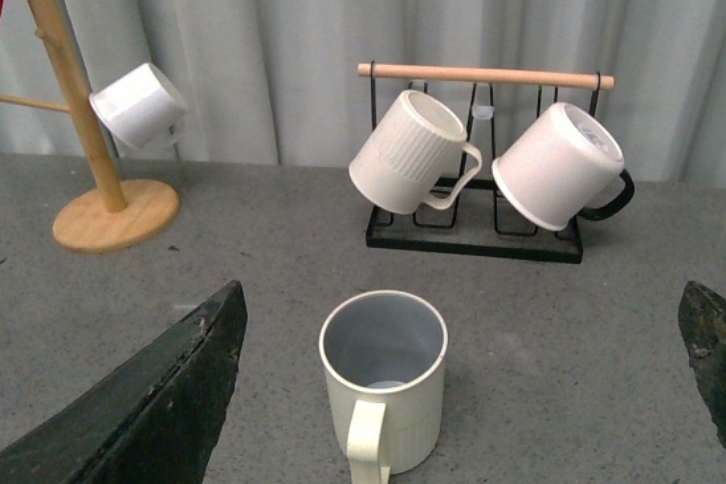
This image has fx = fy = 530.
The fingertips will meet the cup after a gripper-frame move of 3 centimetres to the left, 28 centimetres down and 20 centimetres forward.
